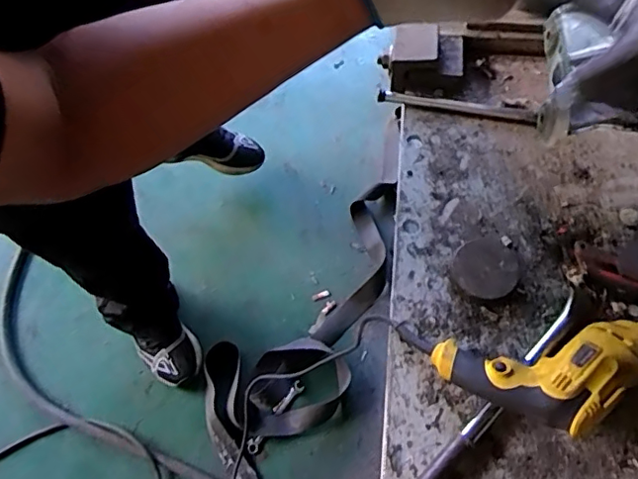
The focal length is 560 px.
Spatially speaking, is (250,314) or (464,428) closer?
(464,428)

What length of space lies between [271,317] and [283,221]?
9.81 inches

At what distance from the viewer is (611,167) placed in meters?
0.765

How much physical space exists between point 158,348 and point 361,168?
0.644m

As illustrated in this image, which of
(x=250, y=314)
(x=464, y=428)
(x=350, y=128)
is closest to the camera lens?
(x=464, y=428)

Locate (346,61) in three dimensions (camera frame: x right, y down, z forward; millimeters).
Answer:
(81, -513, 1614)

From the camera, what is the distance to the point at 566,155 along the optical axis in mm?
778

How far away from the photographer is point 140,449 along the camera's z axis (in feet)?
3.717

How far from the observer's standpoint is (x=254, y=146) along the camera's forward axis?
1374 mm

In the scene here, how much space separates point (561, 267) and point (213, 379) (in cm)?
75.2

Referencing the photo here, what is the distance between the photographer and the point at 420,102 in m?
0.841

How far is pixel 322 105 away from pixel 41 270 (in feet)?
2.696

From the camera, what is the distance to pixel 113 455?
1.132 metres

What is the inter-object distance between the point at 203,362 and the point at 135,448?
0.207 metres

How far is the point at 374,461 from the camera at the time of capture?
1093 millimetres

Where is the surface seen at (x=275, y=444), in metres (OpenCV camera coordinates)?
(-0.086, 0.409, 1.123)

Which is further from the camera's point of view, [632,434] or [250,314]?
[250,314]

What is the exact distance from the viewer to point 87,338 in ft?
4.170

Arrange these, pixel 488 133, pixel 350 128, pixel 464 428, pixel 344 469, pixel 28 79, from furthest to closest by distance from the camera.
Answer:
pixel 350 128 > pixel 344 469 > pixel 488 133 > pixel 464 428 > pixel 28 79

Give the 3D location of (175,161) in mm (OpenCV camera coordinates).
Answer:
(-347, -189, 1385)

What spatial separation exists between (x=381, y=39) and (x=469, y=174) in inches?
37.93

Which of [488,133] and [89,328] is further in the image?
[89,328]

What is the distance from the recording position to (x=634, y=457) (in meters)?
0.583
